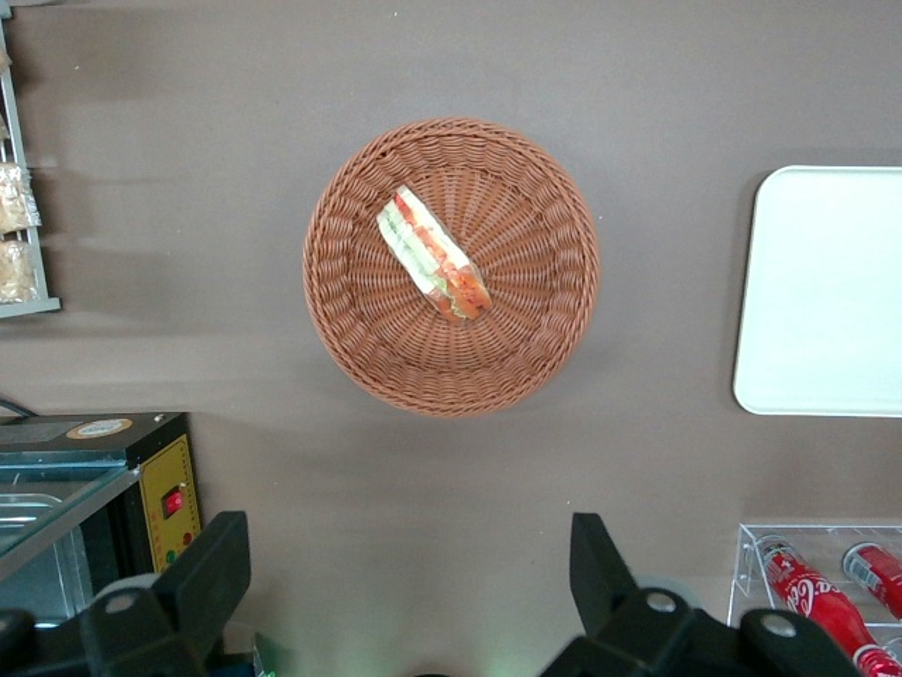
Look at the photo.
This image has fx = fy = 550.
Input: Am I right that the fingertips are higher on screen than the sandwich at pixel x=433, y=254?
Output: no
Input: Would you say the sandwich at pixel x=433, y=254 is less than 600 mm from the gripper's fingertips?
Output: yes
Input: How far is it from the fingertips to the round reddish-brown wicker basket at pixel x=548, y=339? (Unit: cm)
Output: 43.0 cm
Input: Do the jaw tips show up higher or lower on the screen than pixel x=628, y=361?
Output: lower
